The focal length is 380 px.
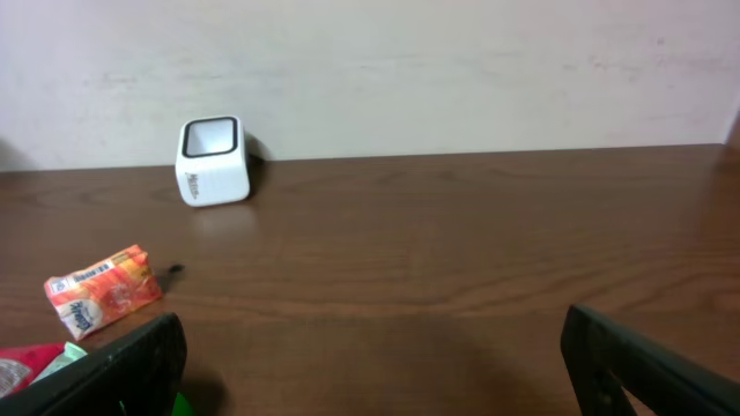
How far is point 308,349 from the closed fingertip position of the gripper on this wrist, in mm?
215

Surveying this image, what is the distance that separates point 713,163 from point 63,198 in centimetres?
92.9

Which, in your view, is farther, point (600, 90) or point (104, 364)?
point (600, 90)

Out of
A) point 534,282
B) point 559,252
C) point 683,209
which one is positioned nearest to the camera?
point 534,282

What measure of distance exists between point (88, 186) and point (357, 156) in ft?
1.367

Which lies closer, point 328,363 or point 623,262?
point 328,363

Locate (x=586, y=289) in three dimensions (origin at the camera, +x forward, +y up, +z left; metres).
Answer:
(0.326, -0.073, -0.193)

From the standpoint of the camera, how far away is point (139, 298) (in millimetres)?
332

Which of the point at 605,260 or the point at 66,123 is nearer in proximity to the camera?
the point at 605,260

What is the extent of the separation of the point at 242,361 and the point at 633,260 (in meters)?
0.363

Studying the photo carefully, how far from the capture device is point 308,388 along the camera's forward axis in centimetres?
26.1

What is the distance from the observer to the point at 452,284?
34.2 centimetres

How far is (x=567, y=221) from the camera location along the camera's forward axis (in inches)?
16.40

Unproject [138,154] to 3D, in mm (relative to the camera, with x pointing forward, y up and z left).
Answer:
(617, 86, 378)

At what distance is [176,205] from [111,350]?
0.483 m

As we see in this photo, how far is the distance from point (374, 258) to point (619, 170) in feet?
1.252

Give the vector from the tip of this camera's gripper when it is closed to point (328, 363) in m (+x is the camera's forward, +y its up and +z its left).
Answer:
(0.183, -0.082, 0.028)

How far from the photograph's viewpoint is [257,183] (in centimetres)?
54.7

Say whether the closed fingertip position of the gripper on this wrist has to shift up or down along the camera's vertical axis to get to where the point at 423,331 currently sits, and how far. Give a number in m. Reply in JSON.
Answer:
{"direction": "down", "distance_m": 0.064}

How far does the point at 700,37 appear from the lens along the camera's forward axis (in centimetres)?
49.6

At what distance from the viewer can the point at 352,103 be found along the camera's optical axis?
56.0cm

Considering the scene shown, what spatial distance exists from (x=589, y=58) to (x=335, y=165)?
38.8 centimetres

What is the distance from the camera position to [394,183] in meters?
0.521

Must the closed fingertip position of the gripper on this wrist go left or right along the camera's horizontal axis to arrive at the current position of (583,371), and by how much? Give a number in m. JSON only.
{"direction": "right", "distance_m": 0.051}

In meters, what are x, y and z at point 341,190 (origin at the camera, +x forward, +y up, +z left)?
(0.514, 0.022, 0.034)

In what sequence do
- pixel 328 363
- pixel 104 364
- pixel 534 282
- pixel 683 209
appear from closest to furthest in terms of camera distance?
1. pixel 104 364
2. pixel 328 363
3. pixel 534 282
4. pixel 683 209

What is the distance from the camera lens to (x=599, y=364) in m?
0.081
